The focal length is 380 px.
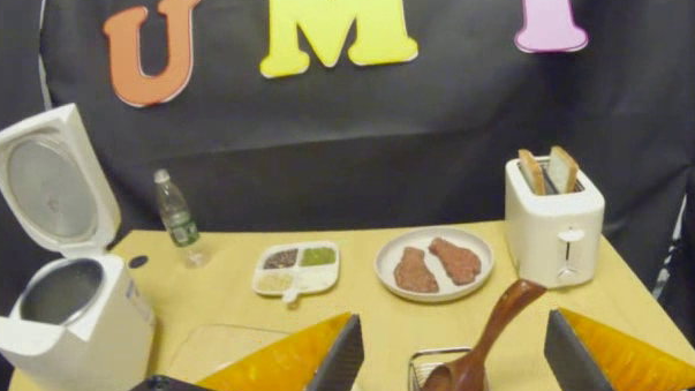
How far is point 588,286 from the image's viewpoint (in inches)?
18.74

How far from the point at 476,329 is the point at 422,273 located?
0.160 metres

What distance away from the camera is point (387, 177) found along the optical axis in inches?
33.39

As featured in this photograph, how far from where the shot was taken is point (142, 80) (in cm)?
79.5

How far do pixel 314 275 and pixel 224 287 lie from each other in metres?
0.187

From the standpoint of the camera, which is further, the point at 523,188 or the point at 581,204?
the point at 523,188

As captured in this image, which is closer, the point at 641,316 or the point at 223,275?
the point at 641,316

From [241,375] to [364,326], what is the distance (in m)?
0.455

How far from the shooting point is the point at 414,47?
734mm

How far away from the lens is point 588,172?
2.517 feet

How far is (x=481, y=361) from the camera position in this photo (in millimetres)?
288

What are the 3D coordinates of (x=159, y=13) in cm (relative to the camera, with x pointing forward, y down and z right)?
(72.9, -48.4, -51.6)

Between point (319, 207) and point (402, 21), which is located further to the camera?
point (319, 207)

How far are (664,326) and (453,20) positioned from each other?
30.41 inches

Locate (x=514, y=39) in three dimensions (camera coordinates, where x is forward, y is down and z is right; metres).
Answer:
(0.679, -0.389, 0.346)

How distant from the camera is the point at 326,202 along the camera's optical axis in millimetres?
890

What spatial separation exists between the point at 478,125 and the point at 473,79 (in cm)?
11.9

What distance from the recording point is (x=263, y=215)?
36.29 inches

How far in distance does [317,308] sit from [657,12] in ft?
3.458

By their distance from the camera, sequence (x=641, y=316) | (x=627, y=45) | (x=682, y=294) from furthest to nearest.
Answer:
(x=682, y=294), (x=627, y=45), (x=641, y=316)

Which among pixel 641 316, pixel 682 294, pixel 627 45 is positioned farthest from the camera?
pixel 682 294

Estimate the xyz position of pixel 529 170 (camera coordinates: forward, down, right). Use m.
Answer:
(0.520, -0.043, 0.279)

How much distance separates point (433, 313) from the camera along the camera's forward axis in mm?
524
